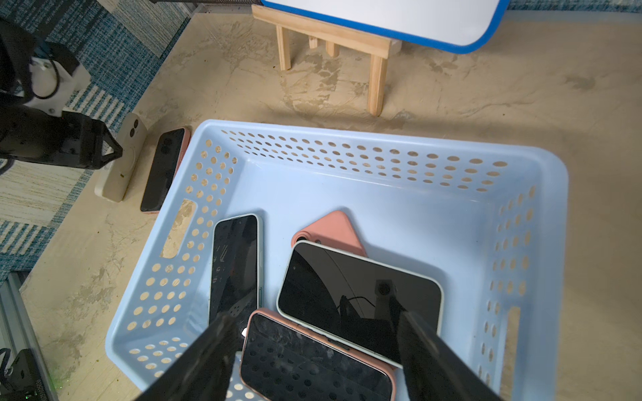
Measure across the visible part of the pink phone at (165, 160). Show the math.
Physical span ≈ 15.2 cm
Opposite edges: (146, 212), (178, 128)
Apparent span = √((178 - 146)² + (212 - 128)²) = 90 px
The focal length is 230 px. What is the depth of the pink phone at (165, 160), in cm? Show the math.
Distance from the camera = focal length × physical span / apparent span = 230 × 15.2 / 90 = 38.8 cm
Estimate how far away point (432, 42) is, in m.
0.195
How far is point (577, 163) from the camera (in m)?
0.204
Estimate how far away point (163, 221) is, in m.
0.256
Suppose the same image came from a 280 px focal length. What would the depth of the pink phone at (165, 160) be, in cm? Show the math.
Distance from the camera = focal length × physical span / apparent span = 280 × 15.2 / 90 = 47.3 cm
